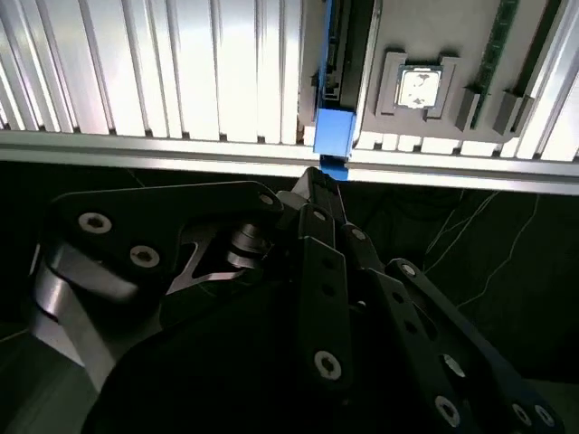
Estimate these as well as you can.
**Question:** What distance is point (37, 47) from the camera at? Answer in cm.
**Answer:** 33.7 centimeters

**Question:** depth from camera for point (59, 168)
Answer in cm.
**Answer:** 135.6 centimeters

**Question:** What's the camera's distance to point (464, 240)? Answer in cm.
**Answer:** 140.8 centimeters

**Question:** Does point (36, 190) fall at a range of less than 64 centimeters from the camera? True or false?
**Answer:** false

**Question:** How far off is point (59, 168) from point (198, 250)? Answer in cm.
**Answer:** 152.8 centimeters

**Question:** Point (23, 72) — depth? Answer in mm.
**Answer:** 352 millimeters

